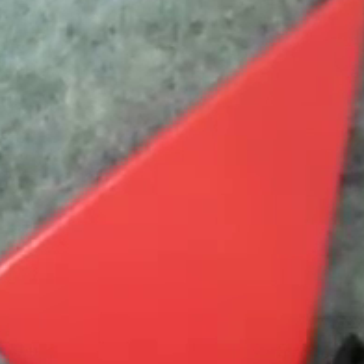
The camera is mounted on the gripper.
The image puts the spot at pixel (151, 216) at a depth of 11.2 cm.
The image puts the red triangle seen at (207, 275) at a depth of 11.4 cm.
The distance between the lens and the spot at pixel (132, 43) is 11.9 cm.
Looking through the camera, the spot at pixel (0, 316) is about 11.2 cm away.
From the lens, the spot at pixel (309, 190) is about 11.4 cm away.
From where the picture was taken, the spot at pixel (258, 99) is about 11.2 cm away.
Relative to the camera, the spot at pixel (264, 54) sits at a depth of 11.5 cm.
